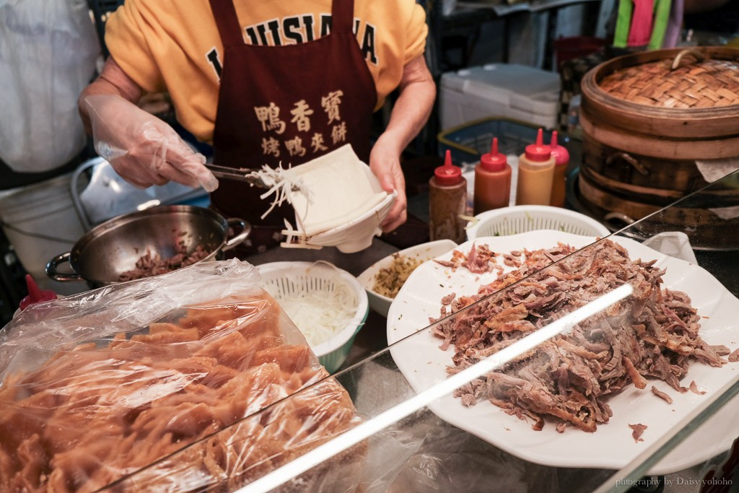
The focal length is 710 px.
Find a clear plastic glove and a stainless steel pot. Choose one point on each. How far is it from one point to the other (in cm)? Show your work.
Clear plastic glove: at (143, 145), depth: about 91.7 cm
Stainless steel pot: at (145, 238), depth: about 101.9 cm
Offset in the image plane: about 12.3 cm
Depth offset = 101.9 - 91.7 = 10.2 cm
Total distance = sqrt(offset in the image plane^2 + depth offset^2) = sqrt(12.3^2 + 10.2^2) = 16.0 cm
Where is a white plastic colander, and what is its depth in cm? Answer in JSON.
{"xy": [532, 221], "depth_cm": 105.3}
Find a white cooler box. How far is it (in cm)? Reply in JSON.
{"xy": [499, 94], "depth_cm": 193.5}
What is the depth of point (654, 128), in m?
0.980
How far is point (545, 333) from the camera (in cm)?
70.4
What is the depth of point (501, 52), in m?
2.668
